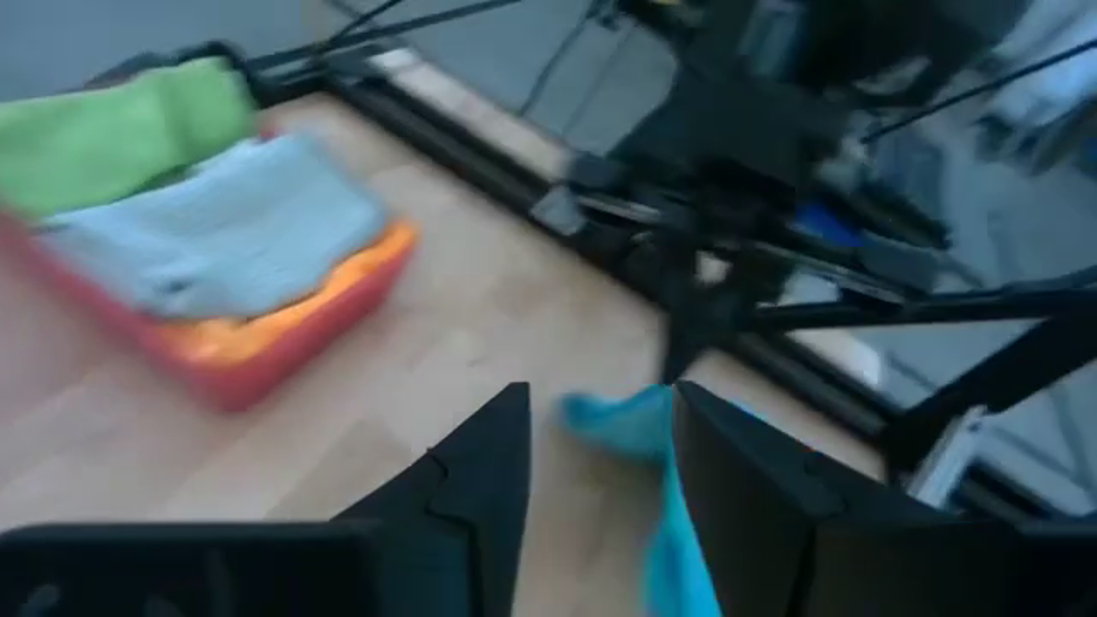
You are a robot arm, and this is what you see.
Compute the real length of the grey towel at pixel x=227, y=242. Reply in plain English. 16.6 centimetres or so.
